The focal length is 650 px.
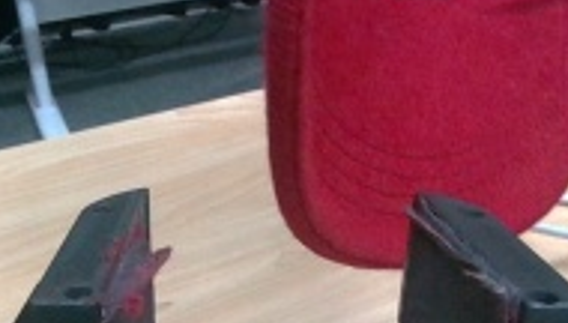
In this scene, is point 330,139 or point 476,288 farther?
point 330,139

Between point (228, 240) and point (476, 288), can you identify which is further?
point (228, 240)

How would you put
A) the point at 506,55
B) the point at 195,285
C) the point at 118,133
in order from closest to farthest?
1. the point at 506,55
2. the point at 195,285
3. the point at 118,133

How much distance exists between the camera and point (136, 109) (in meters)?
1.778

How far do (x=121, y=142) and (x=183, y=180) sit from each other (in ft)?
0.229

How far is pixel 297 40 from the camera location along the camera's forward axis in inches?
3.68

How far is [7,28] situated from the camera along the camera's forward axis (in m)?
1.994

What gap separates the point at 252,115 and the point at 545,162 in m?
0.329

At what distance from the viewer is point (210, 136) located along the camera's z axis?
47.5 cm

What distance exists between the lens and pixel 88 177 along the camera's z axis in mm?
422

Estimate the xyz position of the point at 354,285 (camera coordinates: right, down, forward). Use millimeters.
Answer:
(37, 66, 346)

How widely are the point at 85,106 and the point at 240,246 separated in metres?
1.519

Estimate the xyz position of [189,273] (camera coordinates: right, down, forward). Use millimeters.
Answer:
(-52, 61, 348)

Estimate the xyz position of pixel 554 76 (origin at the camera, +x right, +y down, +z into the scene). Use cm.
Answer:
(7.7, -2.4, 19.9)

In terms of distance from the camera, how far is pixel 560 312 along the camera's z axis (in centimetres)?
7.4

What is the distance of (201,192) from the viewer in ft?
1.358

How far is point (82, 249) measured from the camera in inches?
3.34

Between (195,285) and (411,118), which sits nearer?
(411,118)

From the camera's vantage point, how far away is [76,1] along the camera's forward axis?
1.645m

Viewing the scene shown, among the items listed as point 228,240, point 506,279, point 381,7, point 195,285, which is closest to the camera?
point 506,279

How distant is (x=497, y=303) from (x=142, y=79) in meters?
1.925

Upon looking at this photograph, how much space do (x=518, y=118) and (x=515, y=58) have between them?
0.055 feet

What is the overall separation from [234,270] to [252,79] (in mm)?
1628
